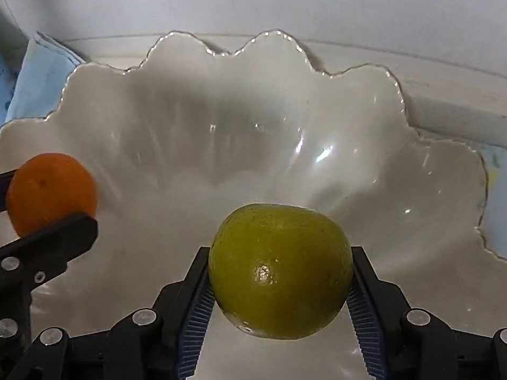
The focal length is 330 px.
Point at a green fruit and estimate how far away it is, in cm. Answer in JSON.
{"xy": [280, 264], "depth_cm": 8.6}
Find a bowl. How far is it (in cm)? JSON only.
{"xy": [194, 134], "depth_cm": 19.4}
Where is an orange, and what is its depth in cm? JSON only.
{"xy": [51, 187], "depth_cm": 11.2}
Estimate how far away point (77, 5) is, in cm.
18.4
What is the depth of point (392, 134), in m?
0.151
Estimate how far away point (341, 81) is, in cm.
16.4
